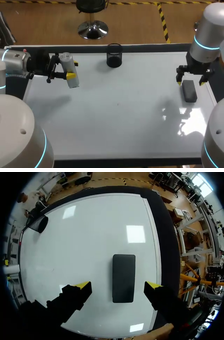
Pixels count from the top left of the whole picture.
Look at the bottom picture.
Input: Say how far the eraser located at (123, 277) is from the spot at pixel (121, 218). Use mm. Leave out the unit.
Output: 162
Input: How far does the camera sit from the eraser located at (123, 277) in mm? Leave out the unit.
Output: 145
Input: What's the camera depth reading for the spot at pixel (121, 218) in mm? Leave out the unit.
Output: 195
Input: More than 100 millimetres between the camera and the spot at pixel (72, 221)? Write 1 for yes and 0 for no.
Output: 1
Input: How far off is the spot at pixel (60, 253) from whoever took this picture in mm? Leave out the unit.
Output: 182
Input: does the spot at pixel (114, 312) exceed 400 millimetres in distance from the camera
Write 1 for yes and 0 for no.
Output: 0
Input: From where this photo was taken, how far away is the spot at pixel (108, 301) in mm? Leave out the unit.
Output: 176
